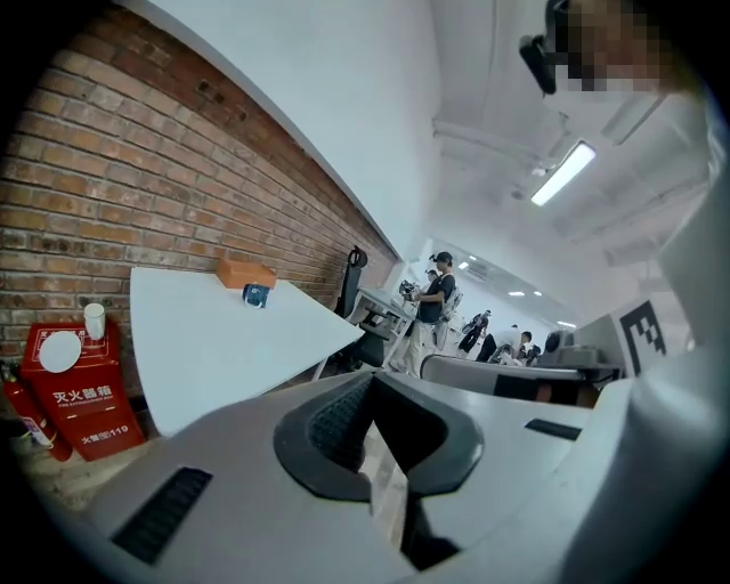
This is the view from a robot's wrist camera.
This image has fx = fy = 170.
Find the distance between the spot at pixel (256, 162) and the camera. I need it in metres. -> 0.54
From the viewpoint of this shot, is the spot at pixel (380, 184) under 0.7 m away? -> Nope.
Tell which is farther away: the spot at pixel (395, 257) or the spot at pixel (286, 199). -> spot at pixel (395, 257)
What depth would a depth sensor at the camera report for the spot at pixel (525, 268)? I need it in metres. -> 2.54
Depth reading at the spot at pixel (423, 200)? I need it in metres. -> 2.40
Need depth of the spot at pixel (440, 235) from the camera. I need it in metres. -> 3.08
